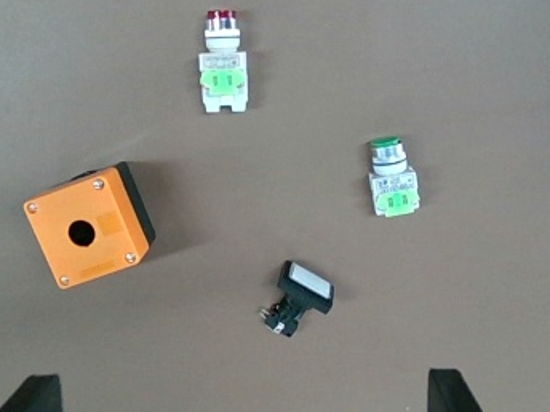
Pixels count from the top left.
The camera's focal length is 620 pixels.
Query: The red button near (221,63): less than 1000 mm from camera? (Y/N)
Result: Y
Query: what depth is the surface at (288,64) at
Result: about 520 mm
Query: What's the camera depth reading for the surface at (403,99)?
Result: about 525 mm
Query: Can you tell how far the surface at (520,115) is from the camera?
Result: about 526 mm
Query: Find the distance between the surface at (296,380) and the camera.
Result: about 597 mm
